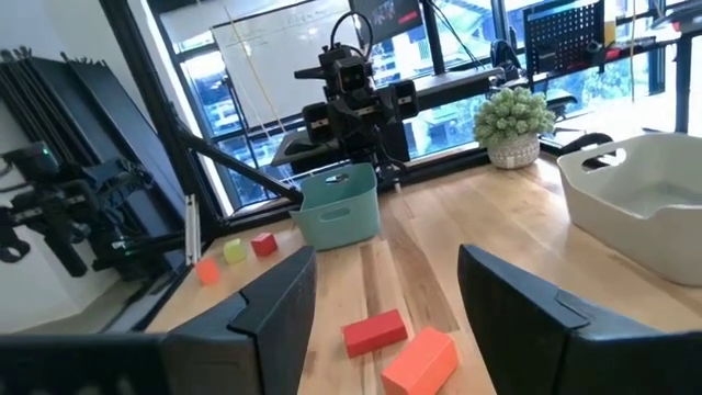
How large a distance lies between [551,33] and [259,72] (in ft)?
7.11

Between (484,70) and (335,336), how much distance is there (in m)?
1.10

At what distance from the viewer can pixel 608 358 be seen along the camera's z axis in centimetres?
5.1

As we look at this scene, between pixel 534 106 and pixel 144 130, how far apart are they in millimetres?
2865

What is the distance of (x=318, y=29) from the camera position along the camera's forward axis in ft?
9.49

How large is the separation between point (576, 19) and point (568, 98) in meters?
1.22

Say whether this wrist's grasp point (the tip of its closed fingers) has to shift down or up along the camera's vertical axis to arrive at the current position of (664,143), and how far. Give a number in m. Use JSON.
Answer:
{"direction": "up", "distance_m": 0.086}

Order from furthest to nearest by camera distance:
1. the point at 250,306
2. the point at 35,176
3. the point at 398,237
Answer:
the point at 35,176, the point at 398,237, the point at 250,306

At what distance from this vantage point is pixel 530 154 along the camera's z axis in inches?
26.11

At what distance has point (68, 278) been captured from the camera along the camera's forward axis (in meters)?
2.78

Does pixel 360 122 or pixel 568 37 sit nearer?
pixel 360 122

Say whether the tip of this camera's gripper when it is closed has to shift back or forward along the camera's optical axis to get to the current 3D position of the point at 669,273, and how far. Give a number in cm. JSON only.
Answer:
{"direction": "forward", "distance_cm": 21.1}

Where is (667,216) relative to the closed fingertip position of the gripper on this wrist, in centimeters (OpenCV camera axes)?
(24.7, -0.3, 18.4)

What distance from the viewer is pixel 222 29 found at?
2853mm

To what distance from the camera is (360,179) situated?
716 millimetres

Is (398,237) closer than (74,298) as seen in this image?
Yes

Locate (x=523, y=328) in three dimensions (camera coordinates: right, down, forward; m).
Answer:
(0.033, 0.026, 0.072)

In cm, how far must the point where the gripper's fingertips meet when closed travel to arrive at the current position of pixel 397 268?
36.8

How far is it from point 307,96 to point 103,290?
98.19 inches

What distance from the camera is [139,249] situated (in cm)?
79.6

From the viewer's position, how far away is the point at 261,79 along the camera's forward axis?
9.796 feet

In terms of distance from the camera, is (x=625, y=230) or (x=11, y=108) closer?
(x=625, y=230)

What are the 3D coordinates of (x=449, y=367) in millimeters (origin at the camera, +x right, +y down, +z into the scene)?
(74, 138, 289)

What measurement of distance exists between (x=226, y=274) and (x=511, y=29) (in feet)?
10.29

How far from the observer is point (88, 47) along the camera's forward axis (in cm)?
241.8

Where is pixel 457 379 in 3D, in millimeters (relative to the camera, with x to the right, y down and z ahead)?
(81, 148, 289)

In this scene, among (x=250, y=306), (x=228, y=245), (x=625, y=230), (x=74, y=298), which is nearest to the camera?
(x=250, y=306)
